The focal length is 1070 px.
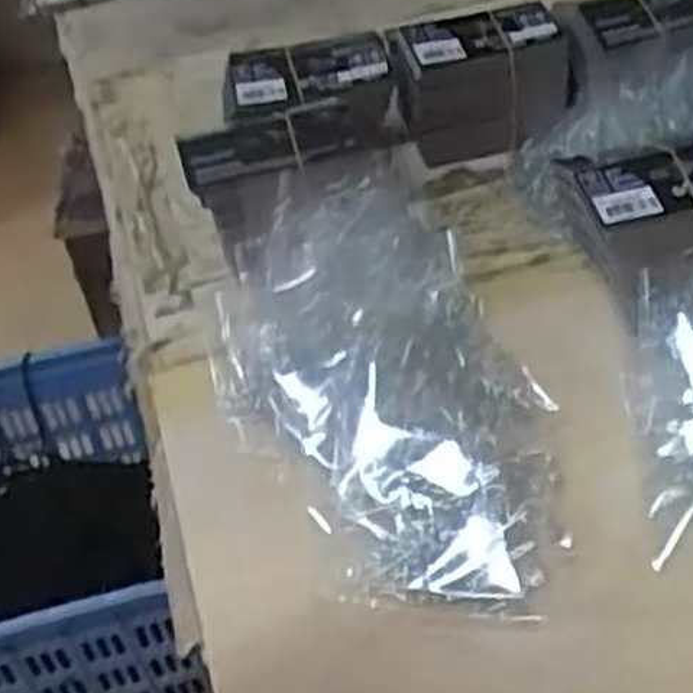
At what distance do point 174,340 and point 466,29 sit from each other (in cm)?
27.1

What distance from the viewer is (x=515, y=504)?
0.435 meters

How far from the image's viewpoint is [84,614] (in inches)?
39.85

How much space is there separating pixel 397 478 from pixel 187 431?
0.420 feet

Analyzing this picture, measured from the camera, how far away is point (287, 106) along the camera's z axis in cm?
64.3

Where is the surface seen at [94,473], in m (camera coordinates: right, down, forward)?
(-0.310, 0.157, 1.359)

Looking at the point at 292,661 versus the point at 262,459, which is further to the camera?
the point at 262,459

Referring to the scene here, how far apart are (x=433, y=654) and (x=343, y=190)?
0.830ft

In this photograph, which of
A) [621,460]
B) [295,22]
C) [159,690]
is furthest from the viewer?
[159,690]

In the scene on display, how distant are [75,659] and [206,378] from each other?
0.613 meters

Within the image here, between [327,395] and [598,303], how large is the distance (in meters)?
0.156

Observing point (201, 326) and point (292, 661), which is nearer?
point (292, 661)

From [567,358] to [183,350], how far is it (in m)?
0.201

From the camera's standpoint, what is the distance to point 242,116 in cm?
64.8

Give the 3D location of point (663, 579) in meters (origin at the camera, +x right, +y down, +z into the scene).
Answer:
(0.122, 0.090, 0.408)

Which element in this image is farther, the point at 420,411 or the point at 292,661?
the point at 420,411

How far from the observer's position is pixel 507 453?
45.2cm

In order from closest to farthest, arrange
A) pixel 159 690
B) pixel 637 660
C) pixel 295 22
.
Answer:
pixel 637 660, pixel 295 22, pixel 159 690

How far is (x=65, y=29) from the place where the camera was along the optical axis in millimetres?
1015

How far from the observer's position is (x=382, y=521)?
17.39 inches

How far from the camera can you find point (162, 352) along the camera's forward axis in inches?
22.60

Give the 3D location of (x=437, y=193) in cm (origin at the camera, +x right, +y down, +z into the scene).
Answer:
(5.6, -9.4, 65.6)

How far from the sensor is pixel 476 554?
1.382 feet
